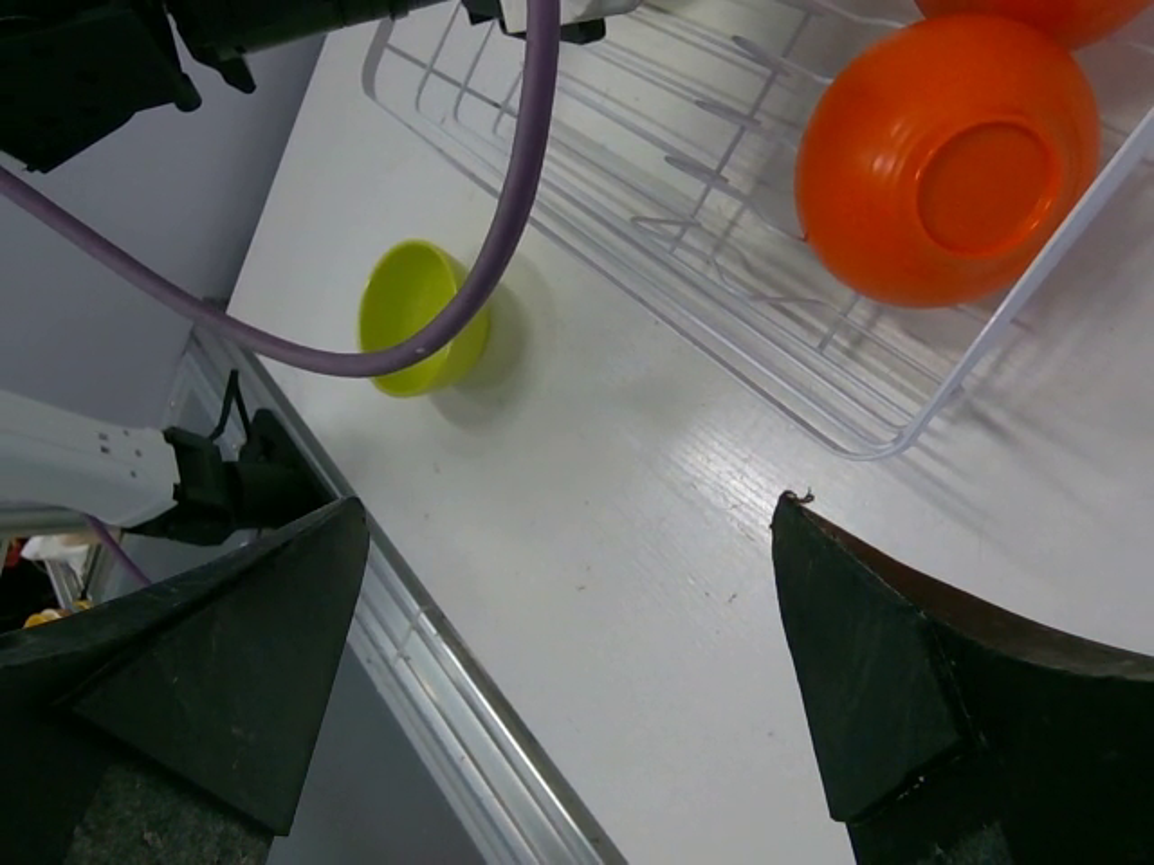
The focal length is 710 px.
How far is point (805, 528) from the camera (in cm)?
12.7
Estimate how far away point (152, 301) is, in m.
0.78
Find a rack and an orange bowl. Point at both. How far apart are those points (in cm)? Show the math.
Rack: pixel (678, 116), depth ≈ 43.6 cm
Orange bowl: pixel (947, 154), depth ≈ 23.7 cm
Offset across the image ≈ 12.0 cm
Depth offset = 43.6 - 23.7 = 19.9 cm
Distance = √(offset across the image² + depth offset²) = √(12.0² + 19.9²) = 23.2 cm
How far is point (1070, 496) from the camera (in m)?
0.31
